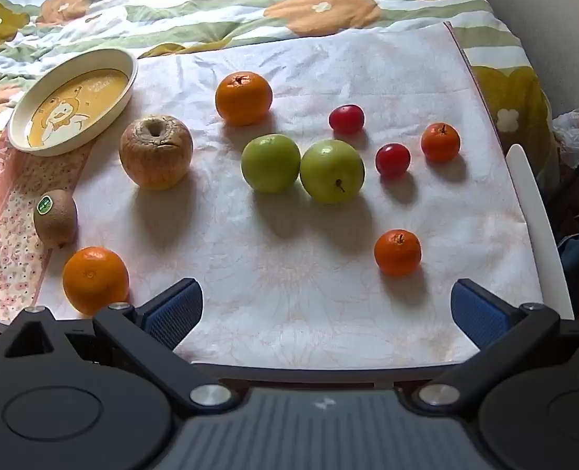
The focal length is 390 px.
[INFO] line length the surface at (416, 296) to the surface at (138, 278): 231 millimetres
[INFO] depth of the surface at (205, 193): 361 millimetres
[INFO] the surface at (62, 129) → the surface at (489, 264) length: 502 millimetres
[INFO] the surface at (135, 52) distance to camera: 851 millimetres
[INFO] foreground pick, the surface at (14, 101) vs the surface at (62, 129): the surface at (62, 129)
